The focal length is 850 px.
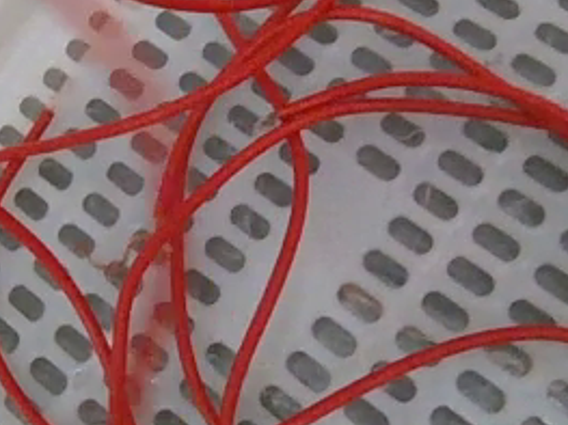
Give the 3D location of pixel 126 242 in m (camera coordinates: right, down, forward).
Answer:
(-0.038, 0.007, 0.201)

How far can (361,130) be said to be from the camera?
19.9 cm

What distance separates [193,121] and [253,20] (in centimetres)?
3.2

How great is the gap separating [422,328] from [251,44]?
75 mm

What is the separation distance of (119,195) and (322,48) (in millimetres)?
60

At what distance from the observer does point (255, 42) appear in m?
0.20

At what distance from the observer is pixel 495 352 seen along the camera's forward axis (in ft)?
0.60

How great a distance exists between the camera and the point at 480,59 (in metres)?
0.20

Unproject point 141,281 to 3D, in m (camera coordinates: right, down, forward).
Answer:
(-0.032, 0.016, 0.190)

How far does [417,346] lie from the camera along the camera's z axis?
0.19 metres

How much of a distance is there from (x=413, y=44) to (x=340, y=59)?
0.02 m

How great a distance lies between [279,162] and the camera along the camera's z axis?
20.0 centimetres

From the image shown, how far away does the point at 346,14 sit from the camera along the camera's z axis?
0.20m

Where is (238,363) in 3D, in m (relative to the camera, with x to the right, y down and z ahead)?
(-0.010, 0.032, 0.182)

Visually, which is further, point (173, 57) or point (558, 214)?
point (173, 57)

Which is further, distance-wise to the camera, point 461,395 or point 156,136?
point 156,136

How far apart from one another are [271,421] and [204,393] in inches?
0.63

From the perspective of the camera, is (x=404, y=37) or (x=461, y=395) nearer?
(x=461, y=395)

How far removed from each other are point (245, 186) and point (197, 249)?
1.8 centimetres

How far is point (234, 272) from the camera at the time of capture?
19.5cm

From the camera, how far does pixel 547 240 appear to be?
0.19 m
